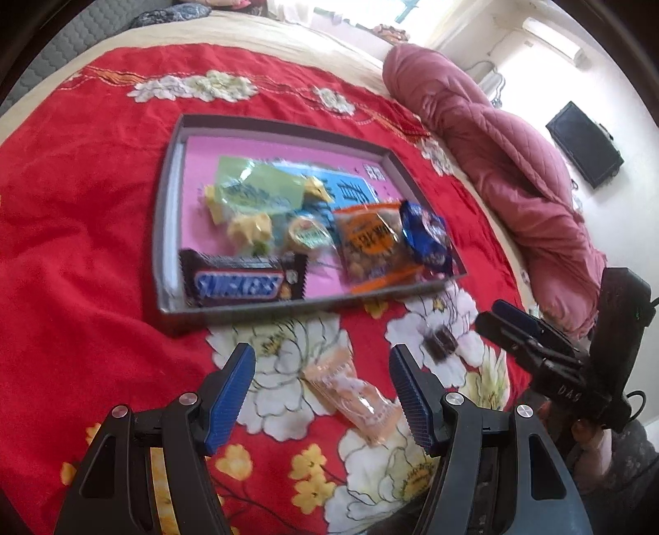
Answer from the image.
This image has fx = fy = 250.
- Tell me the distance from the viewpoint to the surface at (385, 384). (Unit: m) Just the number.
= 0.191
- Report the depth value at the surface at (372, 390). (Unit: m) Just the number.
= 0.167
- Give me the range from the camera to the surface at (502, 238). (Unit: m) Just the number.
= 0.513
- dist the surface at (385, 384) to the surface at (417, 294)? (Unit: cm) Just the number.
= 10.0
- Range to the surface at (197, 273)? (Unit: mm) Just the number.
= 137
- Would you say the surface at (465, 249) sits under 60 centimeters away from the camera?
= yes
